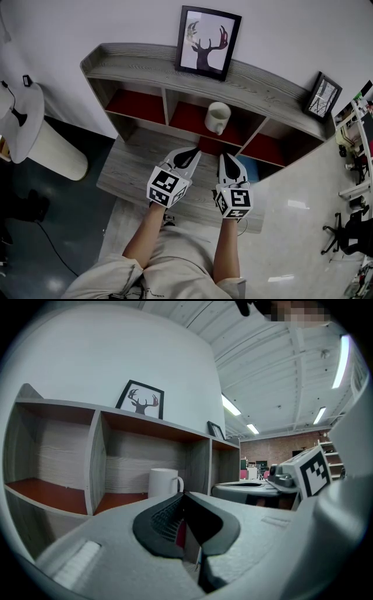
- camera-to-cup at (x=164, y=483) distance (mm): 215
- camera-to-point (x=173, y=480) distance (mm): 226
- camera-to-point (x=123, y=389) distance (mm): 251
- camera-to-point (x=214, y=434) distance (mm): 455
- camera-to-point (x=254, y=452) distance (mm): 4016
